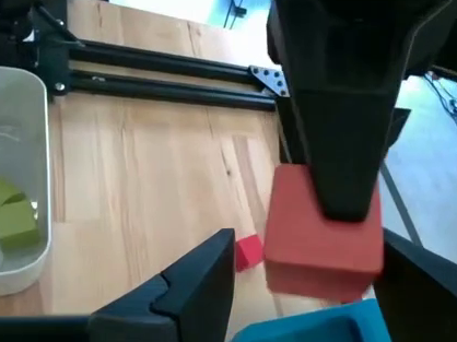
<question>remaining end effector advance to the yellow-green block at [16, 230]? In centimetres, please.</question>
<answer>17.4</answer>
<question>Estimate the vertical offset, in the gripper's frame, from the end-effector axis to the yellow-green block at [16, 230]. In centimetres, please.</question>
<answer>down: 9.1</answer>
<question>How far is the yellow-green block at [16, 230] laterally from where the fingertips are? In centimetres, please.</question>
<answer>left: 23.2</answer>
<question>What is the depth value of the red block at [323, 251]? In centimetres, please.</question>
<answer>9.0</answer>
